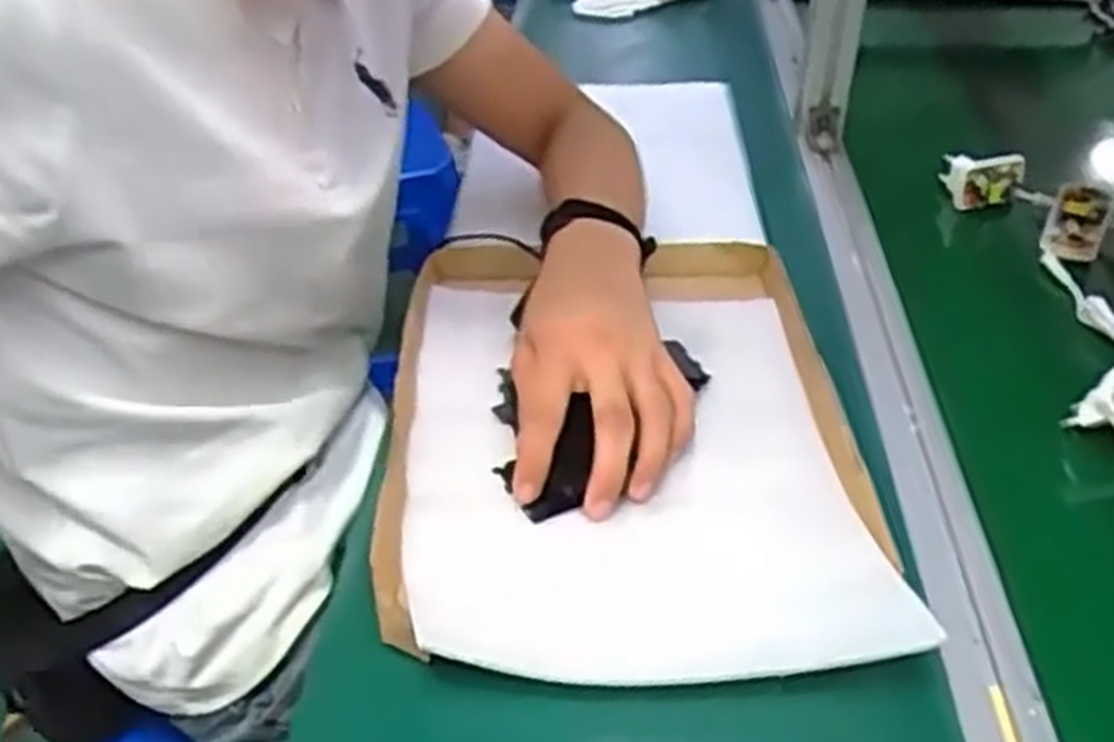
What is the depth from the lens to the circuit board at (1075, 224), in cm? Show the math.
Edges: (1088, 185), (1063, 261)
Physical size across the line of sight ≈ 6.0 cm
Size in the image = √((1088 − 1063)² + (261 − 185)²) = 80 px
Focal length ≈ 1090 px
Distance from the camera = focal length × physical size ÷ size in the image = 1090 × 6.0 ÷ 80 = 81.8 cm
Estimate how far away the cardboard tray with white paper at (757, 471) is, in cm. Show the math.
Edges: (377, 622), (938, 622)
Physical size across the line of sight ≈ 32.9 cm
Size in the image = 938 − 377 = 561 px
Distance from the camera = focal length × physical size ÷ size in the image = 1090 × 32.9 ÷ 561 = 63.9 cm
